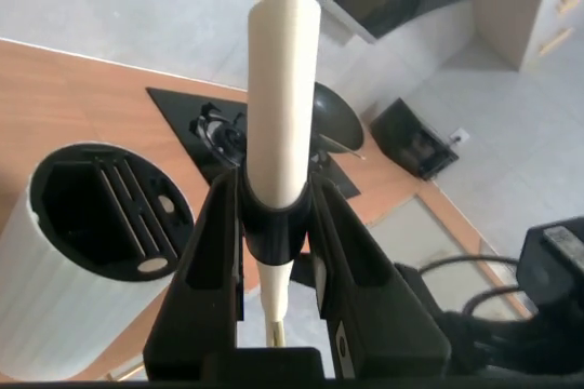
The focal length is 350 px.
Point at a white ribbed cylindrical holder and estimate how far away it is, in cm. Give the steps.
Location: (54, 292)
Opposite edges: (4, 231), (148, 303)
Size in pixels = √((148 − 4)² + (303 − 231)²) = 161 px
Physical size ≈ 11.7 cm
Depth = focal length × physical size / size in pixels = 350 × 11.7 / 161 = 25.4 cm
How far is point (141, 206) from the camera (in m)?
0.29
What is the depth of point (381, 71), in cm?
139.7
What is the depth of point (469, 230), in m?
1.46
